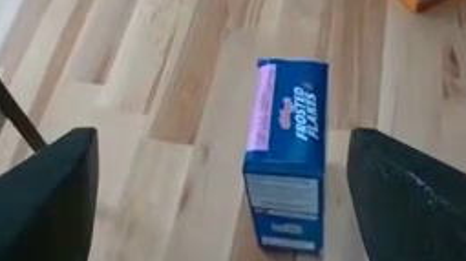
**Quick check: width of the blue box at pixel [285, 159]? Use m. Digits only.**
0.039

